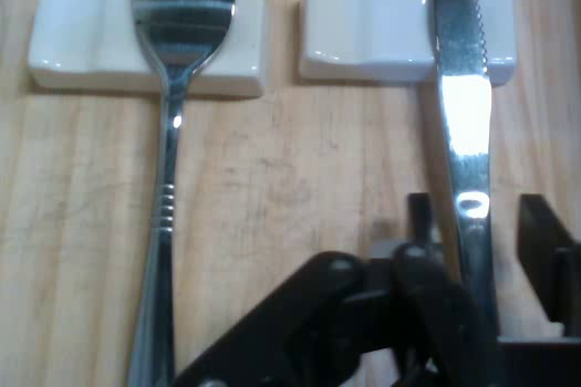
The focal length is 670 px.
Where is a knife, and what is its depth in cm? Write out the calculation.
Position in the image: (460, 54)
Edges: (442, 112), (491, 107)
Span in pixels = √((491 - 442)² + (112 - 107)²) = 49 px
True span ≈ 1.7 cm
Depth = focal length × true span / span in pixels = 670 × 1.7 / 49 = 23.2 cm
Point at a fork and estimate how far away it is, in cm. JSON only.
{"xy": [180, 17], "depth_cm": 21.6}
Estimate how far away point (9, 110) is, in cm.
22.5
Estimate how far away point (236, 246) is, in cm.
21.6
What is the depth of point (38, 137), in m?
0.223
